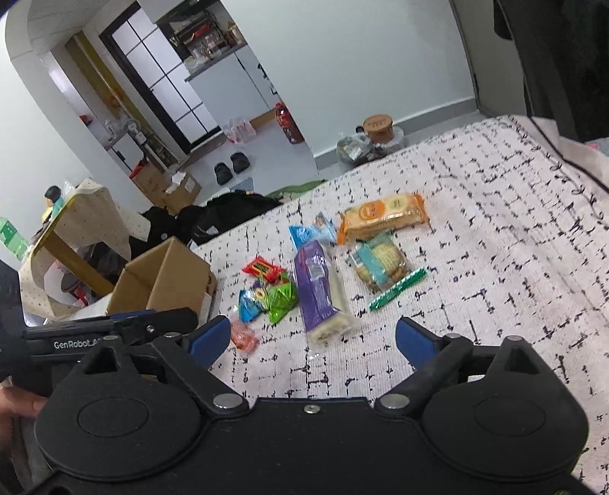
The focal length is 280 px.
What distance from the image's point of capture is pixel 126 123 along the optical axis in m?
2.368

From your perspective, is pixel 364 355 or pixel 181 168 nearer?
pixel 364 355

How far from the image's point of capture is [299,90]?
1.184 m

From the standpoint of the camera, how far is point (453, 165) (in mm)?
324

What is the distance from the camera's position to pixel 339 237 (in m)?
0.327

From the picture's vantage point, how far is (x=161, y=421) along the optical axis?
4.4 centimetres

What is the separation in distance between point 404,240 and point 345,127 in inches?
46.67

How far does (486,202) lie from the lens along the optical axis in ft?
0.850

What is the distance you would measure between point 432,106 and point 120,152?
2.707 metres

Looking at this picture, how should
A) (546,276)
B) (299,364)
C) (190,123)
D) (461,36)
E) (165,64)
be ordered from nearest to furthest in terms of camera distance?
(546,276), (299,364), (461,36), (165,64), (190,123)

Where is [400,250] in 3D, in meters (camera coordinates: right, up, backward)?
(0.095, -0.001, -0.296)

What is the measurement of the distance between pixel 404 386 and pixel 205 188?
2185 millimetres

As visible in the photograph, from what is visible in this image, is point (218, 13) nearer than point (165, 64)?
Yes

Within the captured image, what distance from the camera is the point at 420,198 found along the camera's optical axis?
1.009 ft

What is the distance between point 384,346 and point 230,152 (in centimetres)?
239.2

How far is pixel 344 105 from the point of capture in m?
1.236

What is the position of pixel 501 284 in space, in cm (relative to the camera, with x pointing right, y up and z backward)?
(16.8, -3.0, -21.0)

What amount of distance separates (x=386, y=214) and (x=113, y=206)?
0.989m

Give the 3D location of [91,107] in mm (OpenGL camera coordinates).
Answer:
(-2401, 1542, -2079)

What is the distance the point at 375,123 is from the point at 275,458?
1.305 meters

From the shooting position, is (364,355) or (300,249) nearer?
(364,355)

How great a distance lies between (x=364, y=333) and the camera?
260 mm

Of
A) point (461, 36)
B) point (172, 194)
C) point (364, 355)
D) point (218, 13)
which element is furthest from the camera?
point (218, 13)
